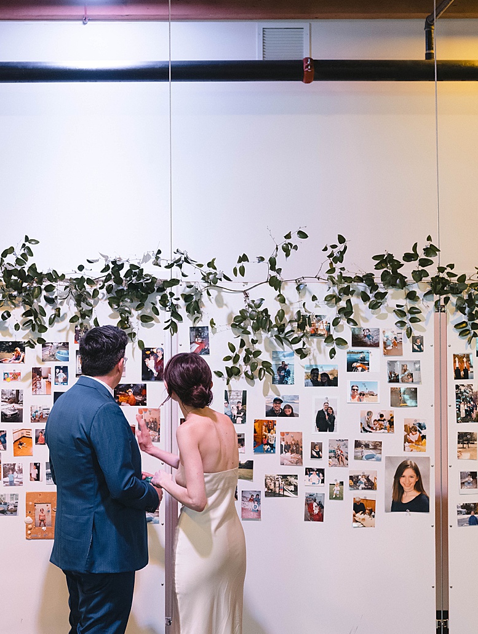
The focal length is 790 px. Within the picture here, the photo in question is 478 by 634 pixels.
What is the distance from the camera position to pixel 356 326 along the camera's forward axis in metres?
4.53

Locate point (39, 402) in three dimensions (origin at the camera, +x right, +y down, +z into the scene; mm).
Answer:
(-1140, 487, 4463)

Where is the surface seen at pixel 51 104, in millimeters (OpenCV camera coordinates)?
(-1307, -1478, 5437)

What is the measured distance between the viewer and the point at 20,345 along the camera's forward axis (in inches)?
176

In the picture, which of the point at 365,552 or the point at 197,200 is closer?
the point at 365,552

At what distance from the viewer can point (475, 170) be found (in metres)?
5.57

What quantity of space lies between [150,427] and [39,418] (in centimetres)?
64

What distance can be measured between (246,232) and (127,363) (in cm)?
144

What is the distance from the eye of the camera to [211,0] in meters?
5.31

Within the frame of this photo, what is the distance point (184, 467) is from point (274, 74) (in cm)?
301

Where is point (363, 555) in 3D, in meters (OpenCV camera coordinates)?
(0.70, 1.34, 4.49)

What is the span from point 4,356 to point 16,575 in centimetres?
123

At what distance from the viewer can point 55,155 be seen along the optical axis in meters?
5.41

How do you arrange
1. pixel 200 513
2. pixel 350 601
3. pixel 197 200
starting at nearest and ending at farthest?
1. pixel 200 513
2. pixel 350 601
3. pixel 197 200

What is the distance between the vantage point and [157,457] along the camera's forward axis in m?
3.57

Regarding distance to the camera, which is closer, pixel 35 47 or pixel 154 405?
pixel 154 405

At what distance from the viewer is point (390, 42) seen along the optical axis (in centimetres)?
562

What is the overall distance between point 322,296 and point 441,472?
3.98 feet

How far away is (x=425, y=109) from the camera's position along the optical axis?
556 cm

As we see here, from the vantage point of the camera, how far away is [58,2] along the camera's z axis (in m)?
5.31

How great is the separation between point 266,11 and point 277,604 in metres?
3.81

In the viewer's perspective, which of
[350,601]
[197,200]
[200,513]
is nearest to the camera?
[200,513]

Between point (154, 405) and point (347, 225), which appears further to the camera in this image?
point (347, 225)
